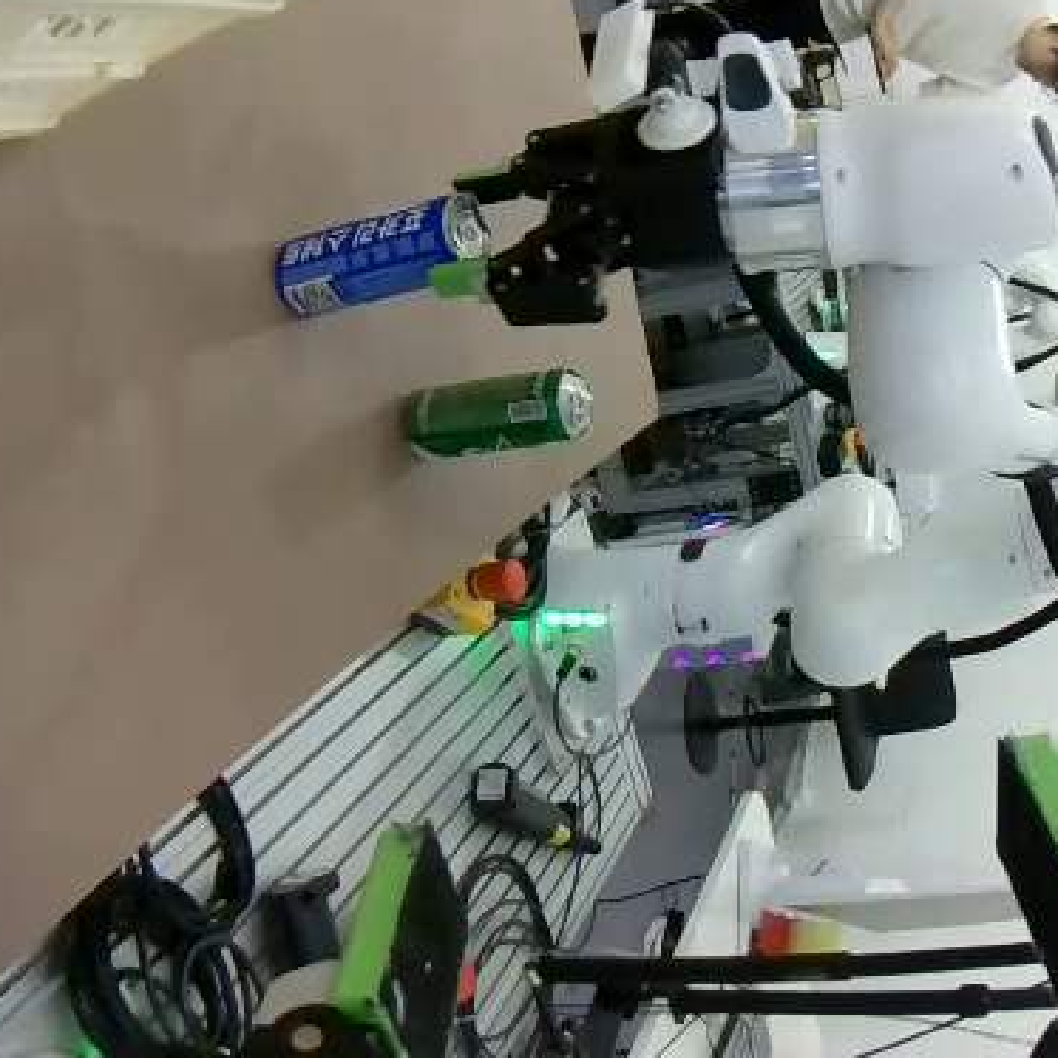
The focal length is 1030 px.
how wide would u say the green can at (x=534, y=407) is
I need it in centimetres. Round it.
5 cm
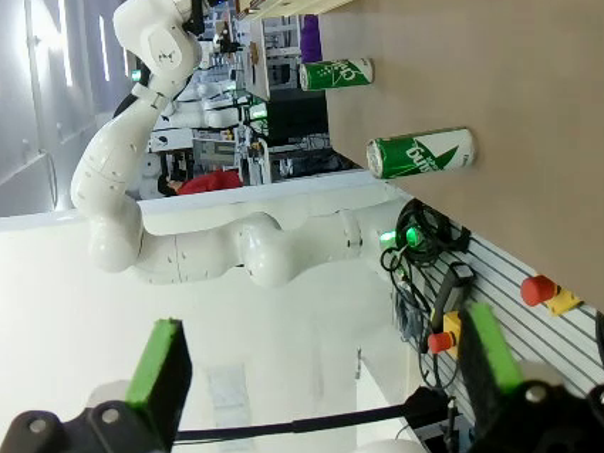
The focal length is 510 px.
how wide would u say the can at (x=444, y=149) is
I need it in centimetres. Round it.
5 cm
